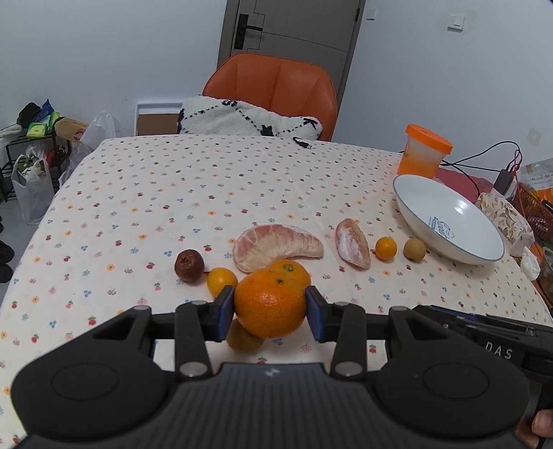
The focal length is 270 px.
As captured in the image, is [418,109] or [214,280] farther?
[418,109]

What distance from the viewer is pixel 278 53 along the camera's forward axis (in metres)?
1.379

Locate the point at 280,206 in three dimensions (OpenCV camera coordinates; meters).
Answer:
(0.005, -0.021, 0.313)

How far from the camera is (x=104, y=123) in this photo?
3.742ft

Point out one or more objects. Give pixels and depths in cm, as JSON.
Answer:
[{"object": "small brownish fruit", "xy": [243, 338], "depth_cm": 15.4}, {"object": "bench", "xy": [175, 191], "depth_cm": 29.9}]

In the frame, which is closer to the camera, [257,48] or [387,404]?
[387,404]

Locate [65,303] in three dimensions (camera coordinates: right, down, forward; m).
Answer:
(-0.166, 0.062, 0.153)

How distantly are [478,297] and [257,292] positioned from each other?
28.3 cm

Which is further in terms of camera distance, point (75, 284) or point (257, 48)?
point (257, 48)

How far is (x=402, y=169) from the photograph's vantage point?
1.565 feet

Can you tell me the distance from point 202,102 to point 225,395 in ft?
2.829

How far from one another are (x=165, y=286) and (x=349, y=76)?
1.817 meters

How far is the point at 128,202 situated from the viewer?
26.7 cm

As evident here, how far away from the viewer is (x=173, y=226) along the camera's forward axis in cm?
25.0

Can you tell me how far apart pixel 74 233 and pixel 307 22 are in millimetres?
1695

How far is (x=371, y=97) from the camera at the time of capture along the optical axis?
1.379m

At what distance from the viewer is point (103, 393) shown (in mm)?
41

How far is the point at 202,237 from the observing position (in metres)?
0.246
